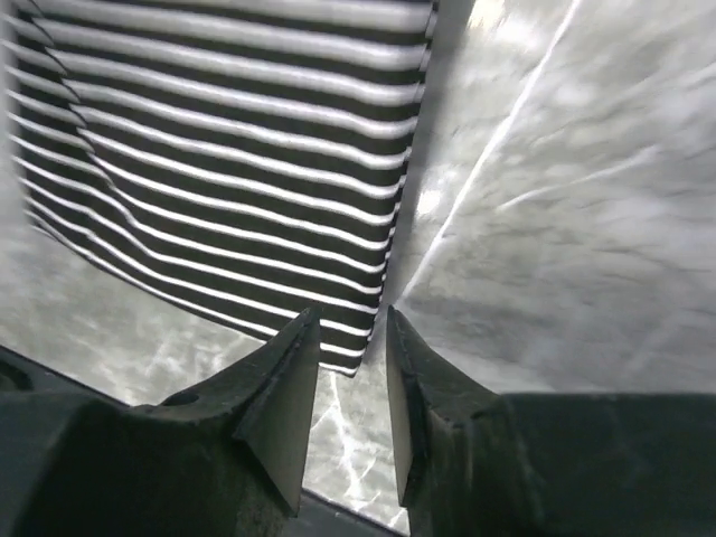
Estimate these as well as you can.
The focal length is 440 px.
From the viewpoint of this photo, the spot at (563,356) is 15.1 cm away.
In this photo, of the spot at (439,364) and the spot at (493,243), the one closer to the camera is the spot at (439,364).
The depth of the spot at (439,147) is 14.4 cm.
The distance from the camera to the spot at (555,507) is 2.9 cm.
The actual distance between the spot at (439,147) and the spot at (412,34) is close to 3.5 cm.
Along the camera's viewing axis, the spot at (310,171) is 15.7 cm out.
